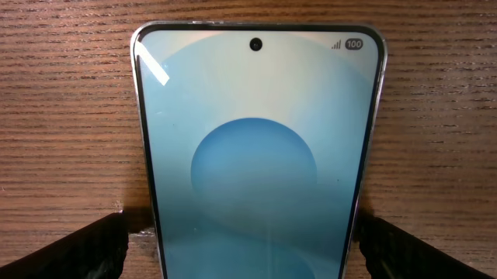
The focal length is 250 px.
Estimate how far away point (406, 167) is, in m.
0.089
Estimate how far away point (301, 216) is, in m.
0.088
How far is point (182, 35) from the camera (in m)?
0.070
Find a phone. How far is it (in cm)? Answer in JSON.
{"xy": [258, 92], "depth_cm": 7.5}
